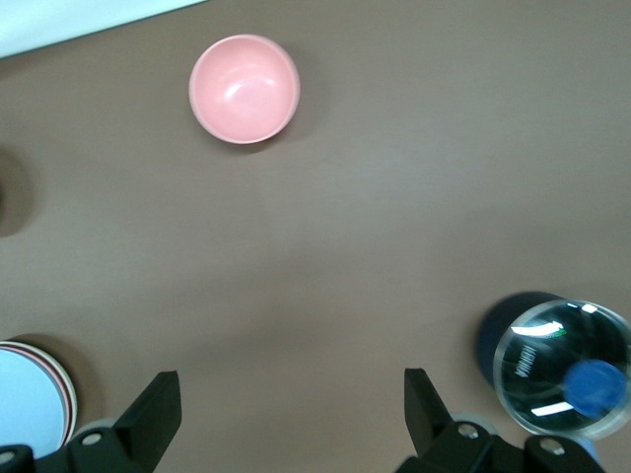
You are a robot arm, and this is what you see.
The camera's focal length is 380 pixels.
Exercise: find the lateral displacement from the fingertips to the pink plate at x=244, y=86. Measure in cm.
8.5 centimetres left
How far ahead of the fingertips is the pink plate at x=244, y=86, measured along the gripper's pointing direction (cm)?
37.5 centimetres
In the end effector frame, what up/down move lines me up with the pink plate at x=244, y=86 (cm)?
22.2 centimetres up
